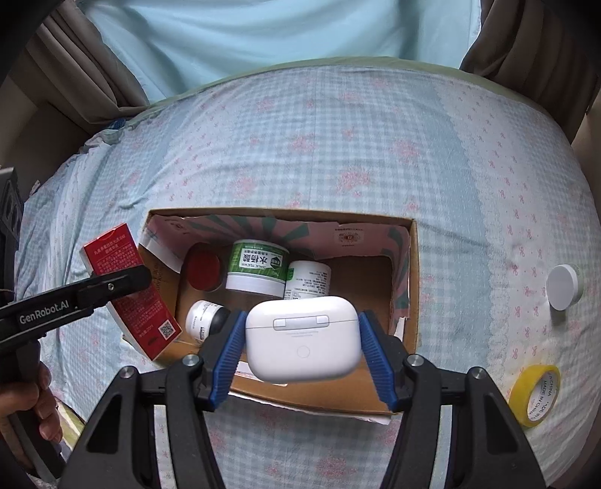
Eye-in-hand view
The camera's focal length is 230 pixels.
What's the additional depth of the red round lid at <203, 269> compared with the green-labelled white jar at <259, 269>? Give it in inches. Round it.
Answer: 2
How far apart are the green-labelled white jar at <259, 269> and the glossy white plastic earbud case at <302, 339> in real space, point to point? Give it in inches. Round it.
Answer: 5
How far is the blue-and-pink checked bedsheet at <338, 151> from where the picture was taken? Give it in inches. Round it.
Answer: 13
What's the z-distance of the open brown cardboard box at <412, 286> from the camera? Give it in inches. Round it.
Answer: 6
